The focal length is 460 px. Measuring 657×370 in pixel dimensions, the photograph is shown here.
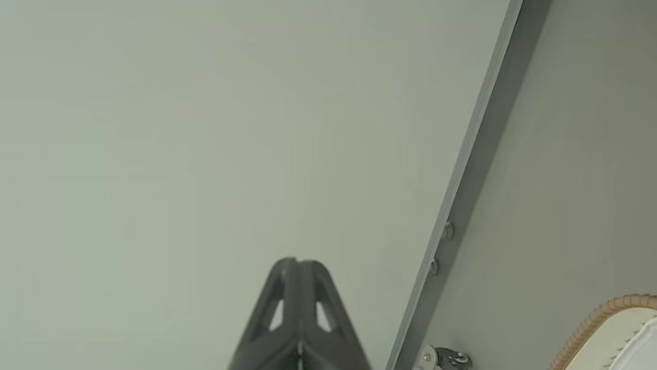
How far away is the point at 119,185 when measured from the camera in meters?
0.697

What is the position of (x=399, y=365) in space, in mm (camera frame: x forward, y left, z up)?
(1014, -162, -412)

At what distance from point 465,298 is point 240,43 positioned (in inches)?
23.82

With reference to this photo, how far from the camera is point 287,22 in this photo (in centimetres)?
64.8

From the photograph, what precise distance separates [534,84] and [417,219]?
279mm

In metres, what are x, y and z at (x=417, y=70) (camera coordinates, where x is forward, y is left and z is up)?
(0.712, -0.131, 0.168)

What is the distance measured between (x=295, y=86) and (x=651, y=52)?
0.436 metres

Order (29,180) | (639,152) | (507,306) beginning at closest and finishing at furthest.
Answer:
(639,152) → (29,180) → (507,306)

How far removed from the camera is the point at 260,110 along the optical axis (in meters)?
0.693

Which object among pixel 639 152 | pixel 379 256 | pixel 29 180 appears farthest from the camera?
pixel 379 256

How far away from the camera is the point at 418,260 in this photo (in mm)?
879

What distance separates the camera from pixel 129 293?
0.785 m

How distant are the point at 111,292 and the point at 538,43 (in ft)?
2.708

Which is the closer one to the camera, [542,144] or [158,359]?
[542,144]

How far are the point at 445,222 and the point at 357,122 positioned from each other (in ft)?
0.862

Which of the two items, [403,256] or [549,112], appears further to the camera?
[403,256]

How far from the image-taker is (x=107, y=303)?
0.784m

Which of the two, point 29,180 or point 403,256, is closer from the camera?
point 29,180

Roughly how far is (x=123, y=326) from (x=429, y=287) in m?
0.645

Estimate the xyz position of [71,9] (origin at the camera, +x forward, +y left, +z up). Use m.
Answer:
(0.585, 0.337, 0.231)

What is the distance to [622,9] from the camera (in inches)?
23.95

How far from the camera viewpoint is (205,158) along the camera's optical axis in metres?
0.709

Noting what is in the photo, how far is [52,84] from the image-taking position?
615 mm
